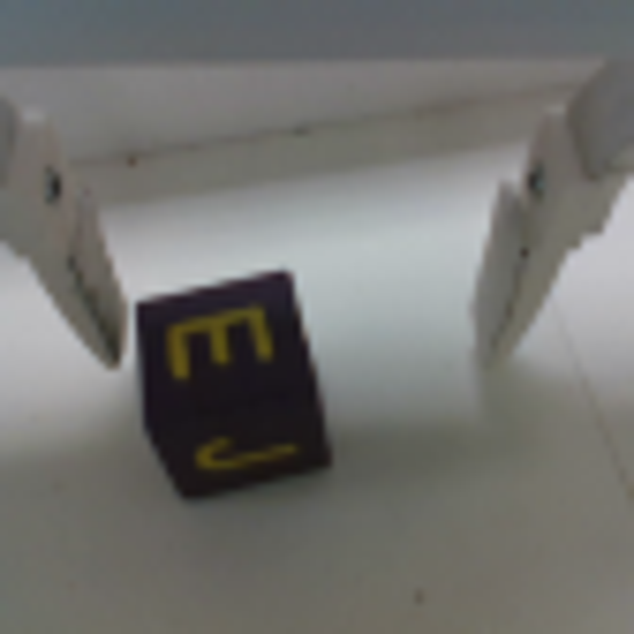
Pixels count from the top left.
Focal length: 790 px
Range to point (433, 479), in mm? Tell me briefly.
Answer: In this image, the depth of point (433, 479) is roughly 173 millimetres.
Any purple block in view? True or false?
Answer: True.
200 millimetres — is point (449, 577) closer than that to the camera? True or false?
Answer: True.
